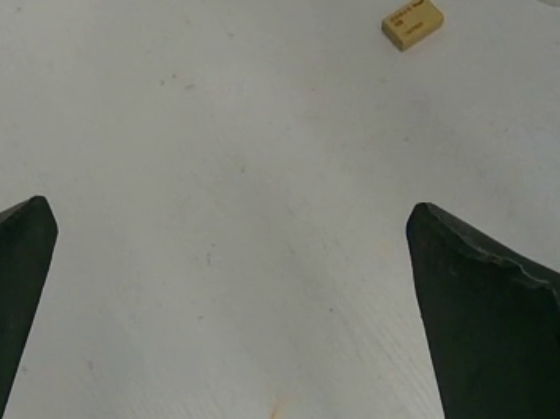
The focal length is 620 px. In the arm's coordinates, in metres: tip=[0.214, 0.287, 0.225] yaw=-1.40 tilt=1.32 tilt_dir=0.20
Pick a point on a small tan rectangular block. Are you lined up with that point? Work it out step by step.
Small tan rectangular block: at (418, 19)
Spot straight below the gripper: (281, 336)
Offset right in the picture ≈ 0.089 m
Offset up in the picture ≈ 0.188 m
Picture right, in the arm's axes = (cos(yaw), sin(yaw)) = (cos(-1.40), sin(-1.40)) = (0.170, -0.985)
Picture up, in the arm's axes = (-sin(yaw), cos(yaw)) = (0.985, 0.170)
Move = offset right × picture right + offset up × picture up = 0.089 × (0.170, -0.985) + 0.188 × (0.985, 0.170) = (0.200, -0.056) m
Goal = tip + move = (0.214, 0.287) + (0.200, -0.056) = (0.414, 0.231) m
Distance to move = √(0.200² + (-0.056)²) = 0.208 m
Lined up (within 0.02 m)? 0.208 ≥ 0.02, so no
